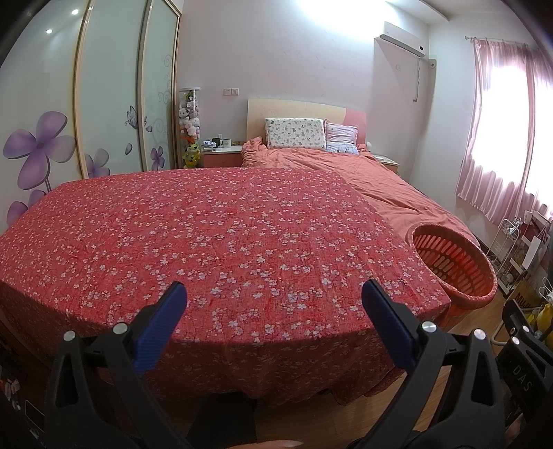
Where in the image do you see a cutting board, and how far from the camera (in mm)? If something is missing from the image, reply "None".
None

Find any table and give the pixel. If something is missing from the image, reply "None".
(207, 235)

